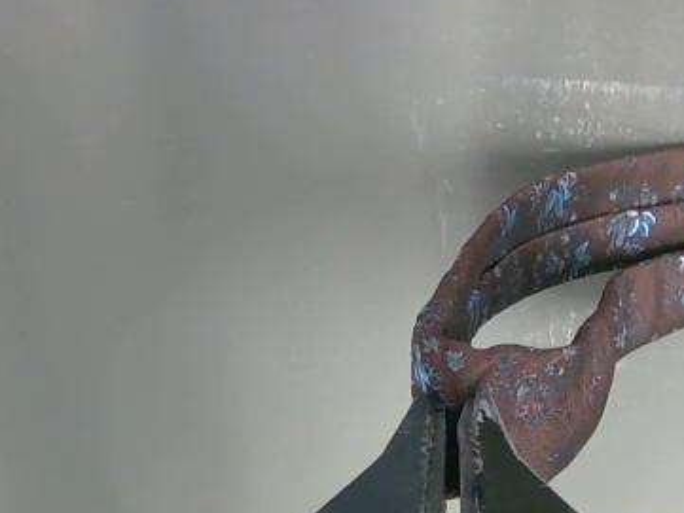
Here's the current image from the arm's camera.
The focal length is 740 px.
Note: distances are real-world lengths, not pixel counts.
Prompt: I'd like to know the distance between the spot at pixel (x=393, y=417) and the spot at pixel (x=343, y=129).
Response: 109 millimeters

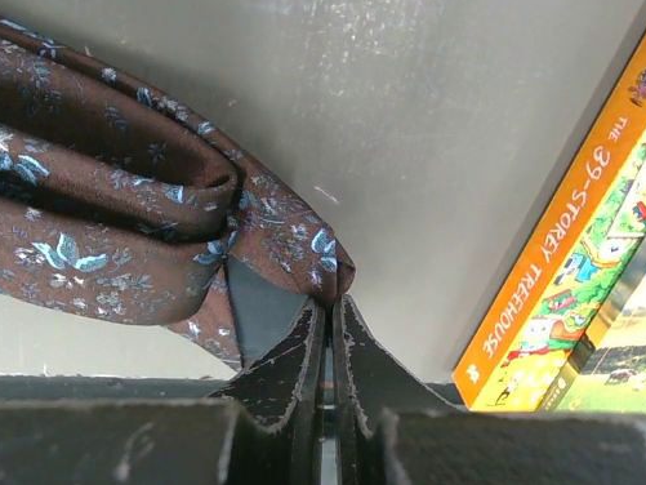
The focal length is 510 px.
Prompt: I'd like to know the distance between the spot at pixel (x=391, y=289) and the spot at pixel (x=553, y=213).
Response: 67 millimeters

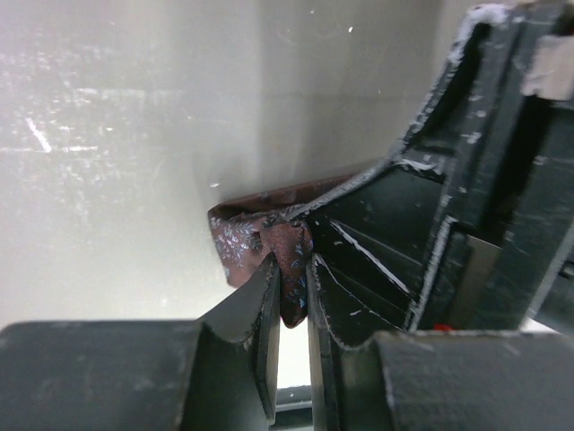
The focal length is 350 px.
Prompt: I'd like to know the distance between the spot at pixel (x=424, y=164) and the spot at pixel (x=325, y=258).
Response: 64 millimeters

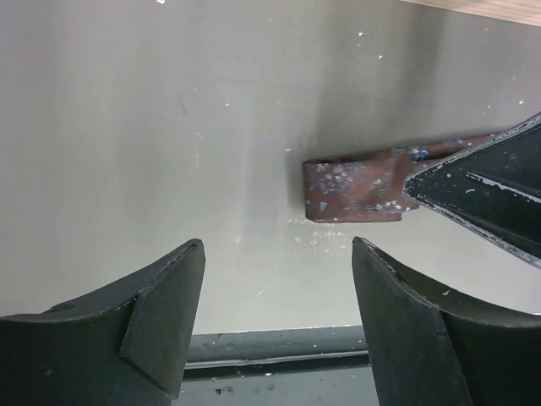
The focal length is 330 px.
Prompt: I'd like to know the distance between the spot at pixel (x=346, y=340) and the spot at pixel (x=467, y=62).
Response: 244 millimeters

